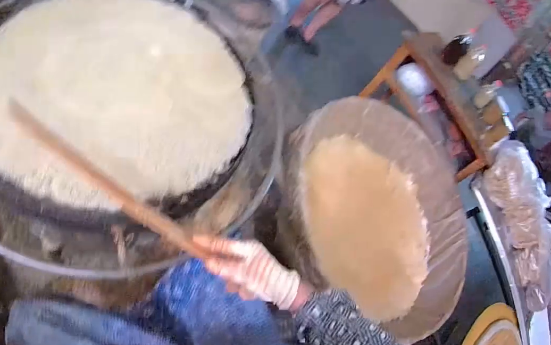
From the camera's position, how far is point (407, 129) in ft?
3.674

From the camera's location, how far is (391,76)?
1157 mm

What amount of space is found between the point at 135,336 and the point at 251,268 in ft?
0.946

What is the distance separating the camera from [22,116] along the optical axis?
1.399 feet

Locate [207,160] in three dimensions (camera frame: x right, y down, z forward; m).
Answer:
(-0.123, -0.021, 0.581)

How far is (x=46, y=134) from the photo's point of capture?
1.449 feet

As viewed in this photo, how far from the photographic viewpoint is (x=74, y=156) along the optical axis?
45.9cm

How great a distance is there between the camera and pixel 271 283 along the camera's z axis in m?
0.432

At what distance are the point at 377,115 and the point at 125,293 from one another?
97.8 cm

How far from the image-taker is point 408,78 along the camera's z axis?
1.134 m

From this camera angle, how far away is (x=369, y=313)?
93.6 centimetres

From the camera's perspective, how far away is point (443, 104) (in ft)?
3.619

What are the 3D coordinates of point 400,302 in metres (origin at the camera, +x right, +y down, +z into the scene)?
(0.443, 0.420, 0.975)

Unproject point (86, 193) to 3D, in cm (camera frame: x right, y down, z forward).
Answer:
(-29.4, 3.7, 45.2)
